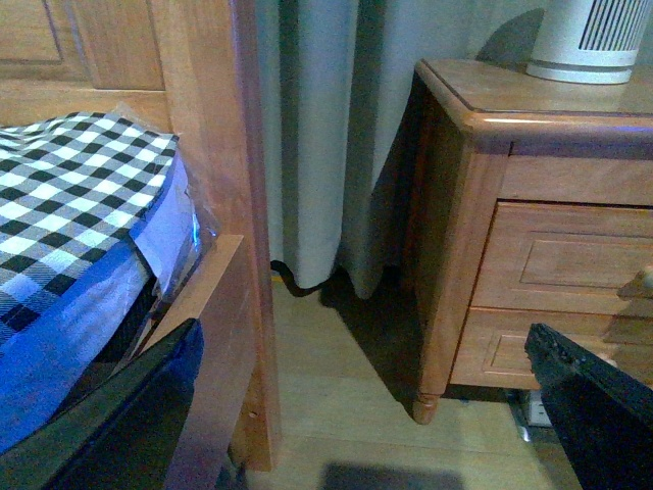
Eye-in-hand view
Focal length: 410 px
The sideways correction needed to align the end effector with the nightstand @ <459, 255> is 5.6 inches to the right.
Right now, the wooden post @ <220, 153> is 10.6 inches from the gripper tips.
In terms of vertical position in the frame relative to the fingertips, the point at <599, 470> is further down.
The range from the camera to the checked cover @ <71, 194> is 9.5 inches.
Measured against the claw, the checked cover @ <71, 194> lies left.
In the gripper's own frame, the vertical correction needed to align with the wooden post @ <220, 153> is 1.1 inches down.
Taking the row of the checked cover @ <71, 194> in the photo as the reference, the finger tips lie below it.
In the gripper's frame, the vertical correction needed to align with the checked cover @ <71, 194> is 0.9 inches down.
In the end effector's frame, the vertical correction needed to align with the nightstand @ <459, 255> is 6.5 inches down.
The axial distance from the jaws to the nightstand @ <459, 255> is 12.5 inches.
